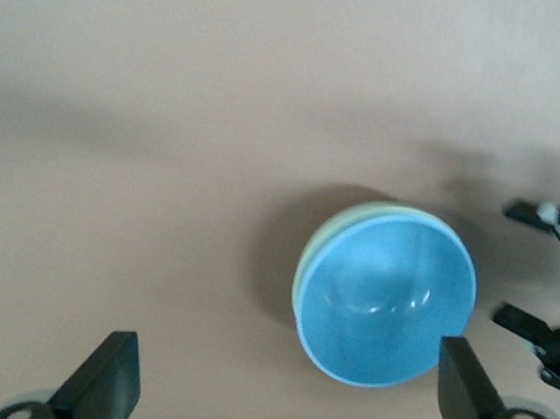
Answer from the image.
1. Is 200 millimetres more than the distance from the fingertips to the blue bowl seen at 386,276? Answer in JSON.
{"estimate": false}
